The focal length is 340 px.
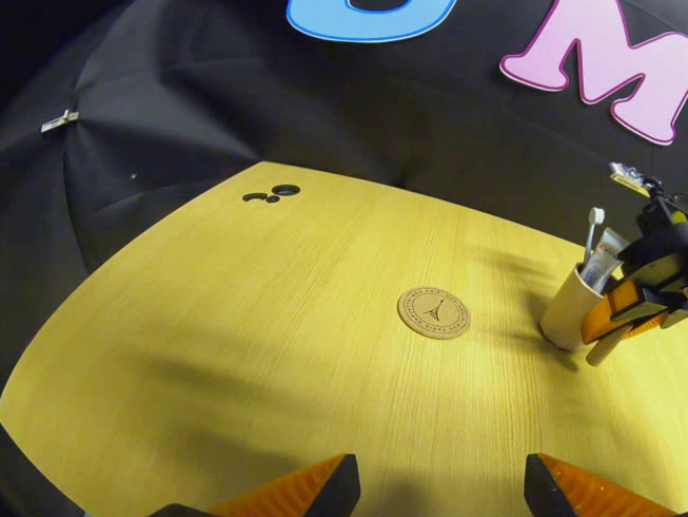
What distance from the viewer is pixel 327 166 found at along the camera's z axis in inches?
26.93

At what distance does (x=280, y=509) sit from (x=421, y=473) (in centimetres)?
16.7

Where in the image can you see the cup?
(564, 310)

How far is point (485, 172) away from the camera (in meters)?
0.58

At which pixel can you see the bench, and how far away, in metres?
(247, 346), 0.304 metres

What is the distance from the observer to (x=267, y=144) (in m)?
0.67

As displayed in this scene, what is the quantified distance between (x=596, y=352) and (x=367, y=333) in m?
0.26

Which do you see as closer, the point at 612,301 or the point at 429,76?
the point at 612,301

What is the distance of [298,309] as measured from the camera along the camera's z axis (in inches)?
13.93

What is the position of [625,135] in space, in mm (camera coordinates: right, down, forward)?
(462, -285, 412)

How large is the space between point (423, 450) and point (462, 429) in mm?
43

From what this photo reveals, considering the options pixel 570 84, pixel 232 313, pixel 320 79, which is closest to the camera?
pixel 232 313

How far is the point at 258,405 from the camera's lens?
0.821 ft

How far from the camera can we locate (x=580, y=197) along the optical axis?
527 mm

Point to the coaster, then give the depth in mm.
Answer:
[433,312], 369 mm

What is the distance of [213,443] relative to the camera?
21.5cm

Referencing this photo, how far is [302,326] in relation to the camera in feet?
1.10

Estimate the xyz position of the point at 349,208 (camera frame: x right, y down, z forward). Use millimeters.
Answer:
(6, -96, 571)

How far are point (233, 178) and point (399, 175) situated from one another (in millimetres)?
330

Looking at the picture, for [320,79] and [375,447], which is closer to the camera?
[375,447]
